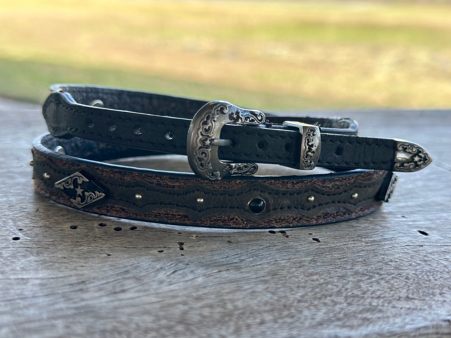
> Before I do anything, I need to know how wide the ornate silver buckle at (211,139) is. Give it in meters.
0.045 m.
> What's the range from the camera to the diamond-shaped concho at (80,190) (meters)?
0.415 m.
> How far is the ornate silver buckle at (211,139) from me, looking through this camera (meters)?
0.384 m.
